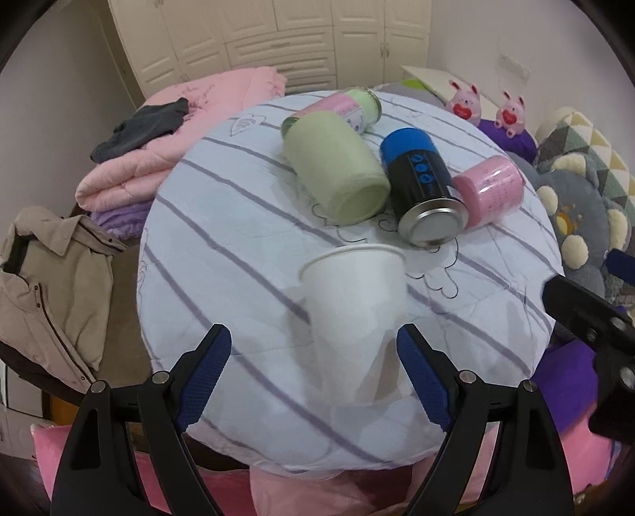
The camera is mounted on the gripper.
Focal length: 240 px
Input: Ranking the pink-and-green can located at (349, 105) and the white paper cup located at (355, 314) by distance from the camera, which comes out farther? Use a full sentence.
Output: Looking at the pink-and-green can located at (349, 105) and the white paper cup located at (355, 314), the one further back is the pink-and-green can.
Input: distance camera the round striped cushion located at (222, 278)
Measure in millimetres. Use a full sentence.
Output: From where the picture was taken, the round striped cushion located at (222, 278) is about 211 millimeters away.
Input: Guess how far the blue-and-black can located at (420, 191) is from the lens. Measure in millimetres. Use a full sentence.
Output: The range from the camera to the blue-and-black can located at (420, 191) is 172 millimeters.
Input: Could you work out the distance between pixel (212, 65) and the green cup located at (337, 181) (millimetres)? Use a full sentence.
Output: distance from pixel (212, 65) to the green cup located at (337, 181) is roughly 1976 millimeters
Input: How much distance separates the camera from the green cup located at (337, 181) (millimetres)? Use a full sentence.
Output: The green cup located at (337, 181) appears at a camera distance of 191 millimeters.
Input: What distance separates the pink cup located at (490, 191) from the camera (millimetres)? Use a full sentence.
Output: From the viewpoint of this photo, the pink cup located at (490, 191) is 174 millimeters away.
